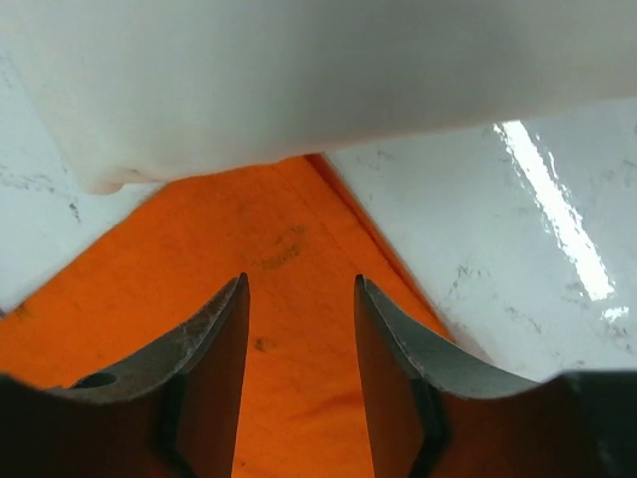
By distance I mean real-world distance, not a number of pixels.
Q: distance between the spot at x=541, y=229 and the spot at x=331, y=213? Around 7.6 cm
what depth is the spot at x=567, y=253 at Around 16.8 cm
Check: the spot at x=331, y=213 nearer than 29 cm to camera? Yes
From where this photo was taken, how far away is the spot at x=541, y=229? Around 16.7 cm
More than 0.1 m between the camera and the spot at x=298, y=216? Yes
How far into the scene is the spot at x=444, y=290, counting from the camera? Around 18.5 cm
